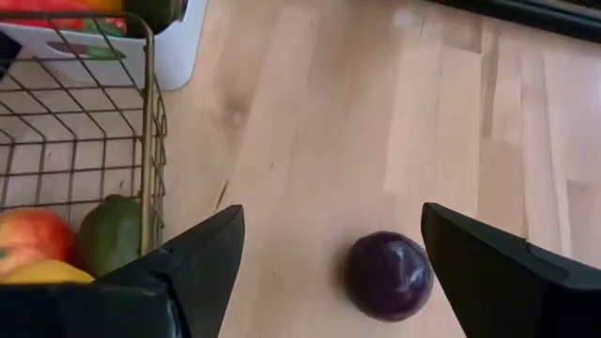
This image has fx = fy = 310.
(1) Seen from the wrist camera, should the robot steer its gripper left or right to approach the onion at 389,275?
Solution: right
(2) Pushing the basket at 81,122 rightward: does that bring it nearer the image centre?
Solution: yes
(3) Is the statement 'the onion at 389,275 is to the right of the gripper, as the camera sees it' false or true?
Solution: true
